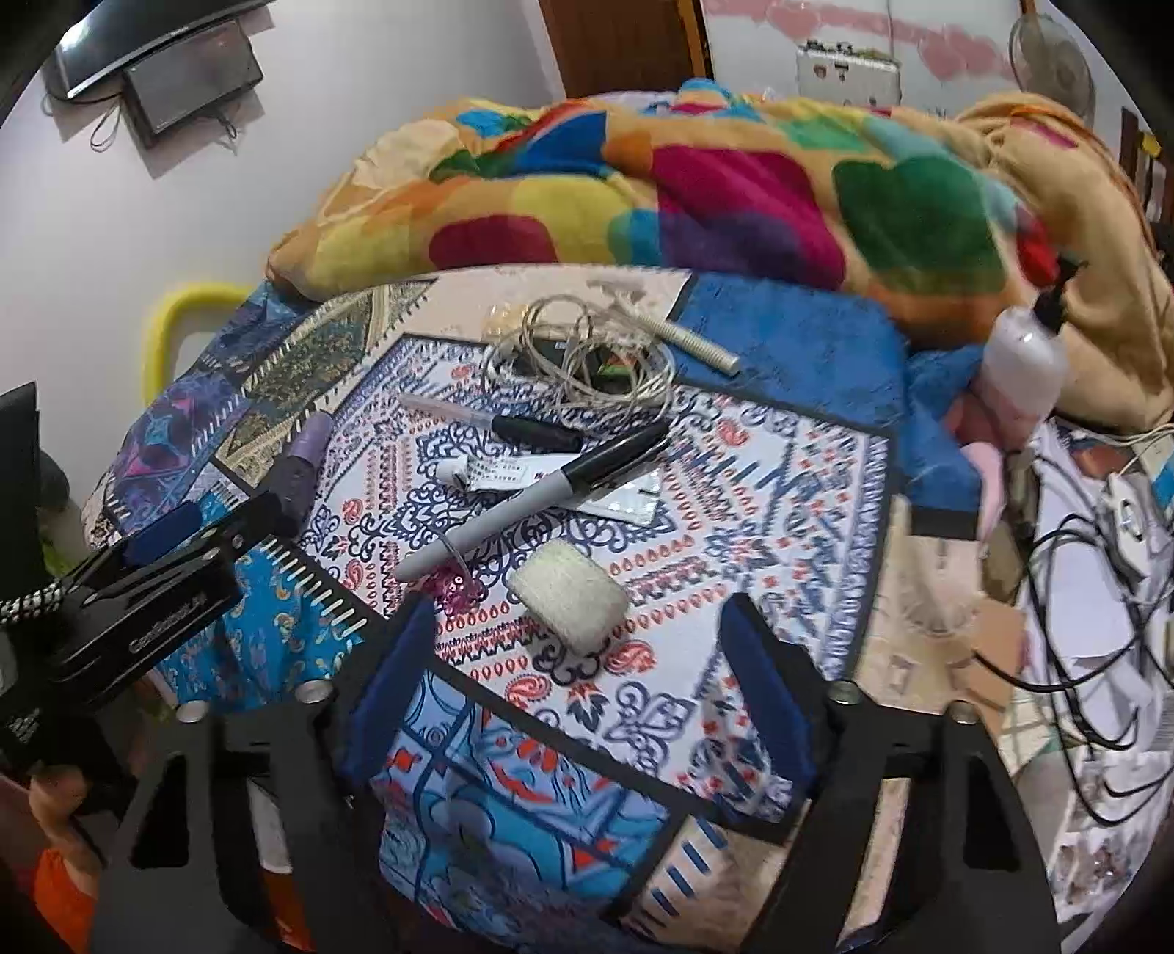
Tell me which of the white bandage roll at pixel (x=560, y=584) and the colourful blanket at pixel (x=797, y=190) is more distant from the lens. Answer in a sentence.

Of the white bandage roll at pixel (x=560, y=584) and the colourful blanket at pixel (x=797, y=190), the more remote from the camera is the colourful blanket.

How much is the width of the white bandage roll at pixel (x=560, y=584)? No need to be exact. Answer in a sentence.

Edge to edge, the white bandage roll at pixel (x=560, y=584) spans 3 cm.

